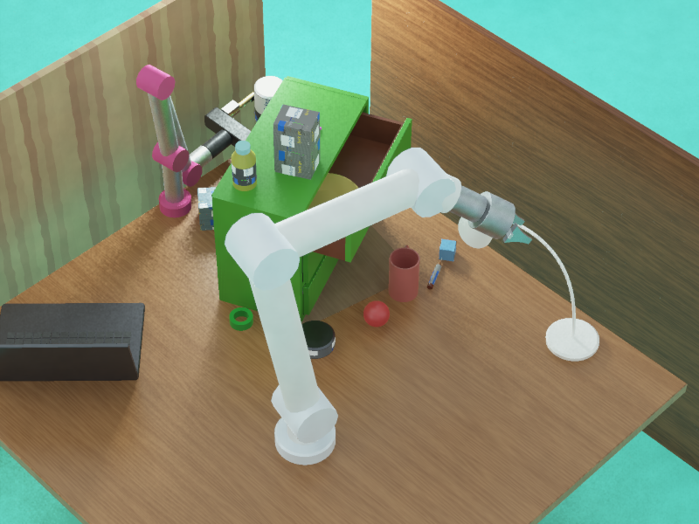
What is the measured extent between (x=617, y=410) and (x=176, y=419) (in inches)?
35.77

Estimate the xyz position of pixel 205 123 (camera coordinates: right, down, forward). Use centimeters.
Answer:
(-33.8, -32.6, 399.7)

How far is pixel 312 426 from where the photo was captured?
131.06 inches

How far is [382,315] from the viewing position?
362.0 centimetres

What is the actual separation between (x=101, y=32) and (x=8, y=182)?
1693mm

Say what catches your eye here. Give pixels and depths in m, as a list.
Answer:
- box (296, 141): 3.447 m
- mug (404, 274): 3.642 m

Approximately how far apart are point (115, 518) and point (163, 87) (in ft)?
2.988

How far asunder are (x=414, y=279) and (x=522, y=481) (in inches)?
20.94

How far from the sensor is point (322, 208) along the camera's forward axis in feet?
10.064

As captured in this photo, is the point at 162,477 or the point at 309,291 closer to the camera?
the point at 162,477

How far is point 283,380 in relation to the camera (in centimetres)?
323.6

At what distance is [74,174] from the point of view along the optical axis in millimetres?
3837

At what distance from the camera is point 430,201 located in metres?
3.249

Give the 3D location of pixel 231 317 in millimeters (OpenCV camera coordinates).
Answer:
(-254, 119, 3649)

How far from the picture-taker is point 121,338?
3.616 meters

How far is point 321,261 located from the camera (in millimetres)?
3653

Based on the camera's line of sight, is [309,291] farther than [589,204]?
No
